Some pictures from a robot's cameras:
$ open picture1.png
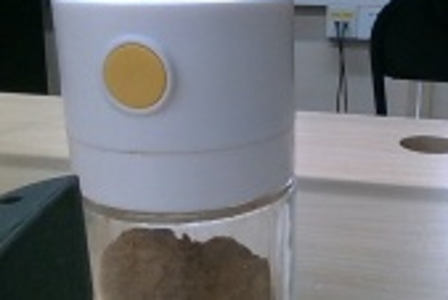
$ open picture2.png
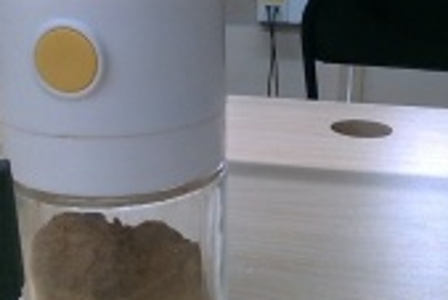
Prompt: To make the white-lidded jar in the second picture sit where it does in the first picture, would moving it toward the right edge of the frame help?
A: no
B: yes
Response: B

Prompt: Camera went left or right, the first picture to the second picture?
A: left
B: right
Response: B

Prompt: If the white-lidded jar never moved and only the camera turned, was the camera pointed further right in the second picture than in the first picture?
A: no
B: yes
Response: B

